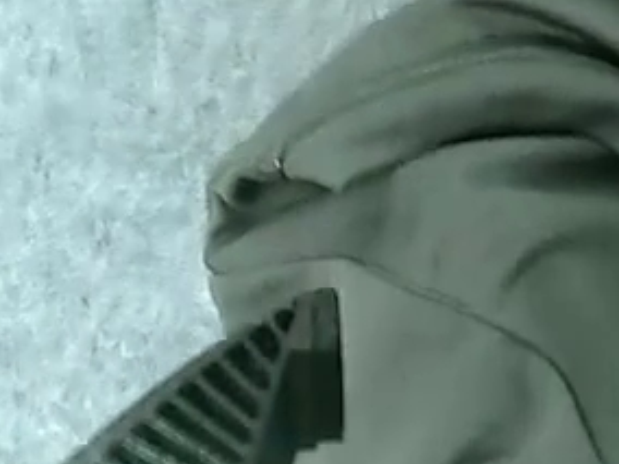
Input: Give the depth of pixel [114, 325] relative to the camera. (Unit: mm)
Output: Approx. 248 mm.
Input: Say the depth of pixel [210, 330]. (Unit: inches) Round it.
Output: Approx. 9 in.
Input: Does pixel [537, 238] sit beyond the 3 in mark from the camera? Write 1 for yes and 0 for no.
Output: 1
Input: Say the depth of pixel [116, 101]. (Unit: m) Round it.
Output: Approx. 0.25 m.
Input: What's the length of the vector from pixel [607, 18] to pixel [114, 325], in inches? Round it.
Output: Approx. 5 in.
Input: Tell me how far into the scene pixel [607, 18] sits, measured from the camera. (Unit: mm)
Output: Approx. 175 mm.
